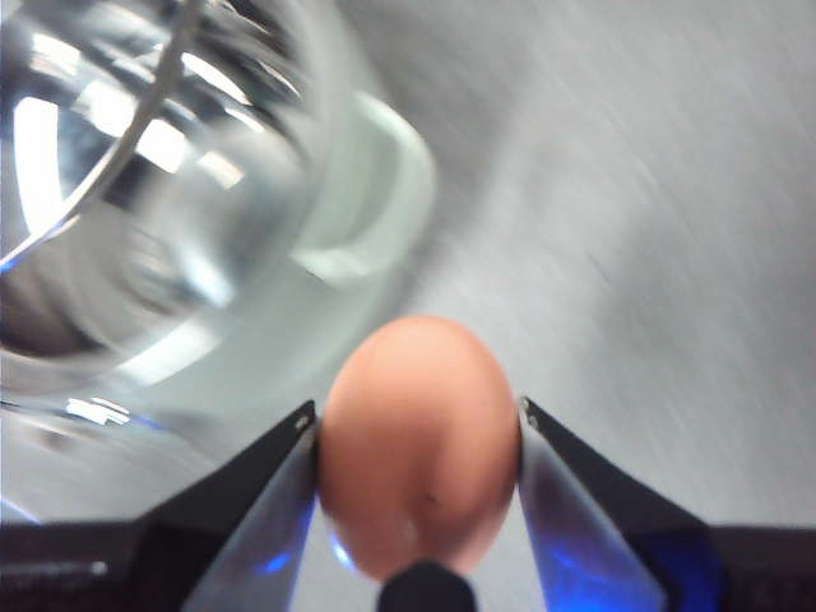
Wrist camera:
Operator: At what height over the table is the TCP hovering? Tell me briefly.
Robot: I'd estimate 18.9 cm.
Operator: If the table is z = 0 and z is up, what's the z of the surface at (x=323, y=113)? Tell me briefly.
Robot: Its height is 13.6 cm.
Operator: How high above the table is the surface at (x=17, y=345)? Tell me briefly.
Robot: It's 11.9 cm up.
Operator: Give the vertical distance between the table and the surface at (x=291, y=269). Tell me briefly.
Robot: It's 12.5 cm up.
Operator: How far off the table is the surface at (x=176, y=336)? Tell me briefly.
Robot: It's 13.6 cm up.
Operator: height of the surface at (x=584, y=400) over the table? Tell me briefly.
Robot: Its height is 0.0 cm.
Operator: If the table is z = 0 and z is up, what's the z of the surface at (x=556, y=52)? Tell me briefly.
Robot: It's 0.0 cm up.
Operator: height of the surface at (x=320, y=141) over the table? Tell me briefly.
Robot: It's 13.6 cm up.
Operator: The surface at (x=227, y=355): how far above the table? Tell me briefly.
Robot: Its height is 11.3 cm.
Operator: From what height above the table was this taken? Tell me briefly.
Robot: The camera is at 32.1 cm.
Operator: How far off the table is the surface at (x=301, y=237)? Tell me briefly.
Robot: Its height is 13.0 cm.
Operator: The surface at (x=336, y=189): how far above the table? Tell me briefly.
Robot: Its height is 12.5 cm.
